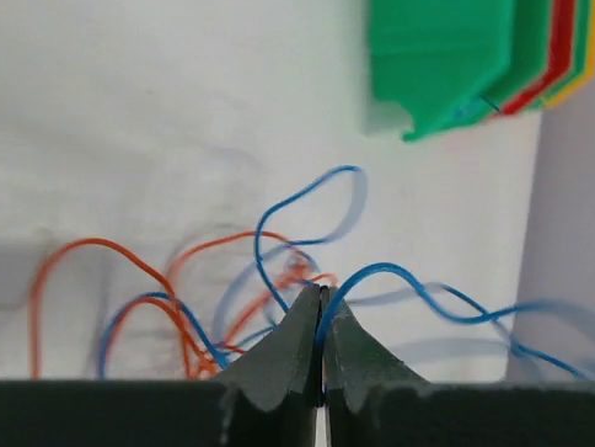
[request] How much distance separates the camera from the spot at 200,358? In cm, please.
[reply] approx. 19.5 centimetres
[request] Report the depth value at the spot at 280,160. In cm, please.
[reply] approx. 22.5 centimetres
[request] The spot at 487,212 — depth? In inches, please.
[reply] approx. 21.3 inches
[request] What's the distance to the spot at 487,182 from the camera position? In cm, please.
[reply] approx. 52.6 centimetres
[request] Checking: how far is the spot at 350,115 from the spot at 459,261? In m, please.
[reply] approx. 0.260 metres
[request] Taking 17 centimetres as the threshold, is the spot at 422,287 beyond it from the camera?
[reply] yes
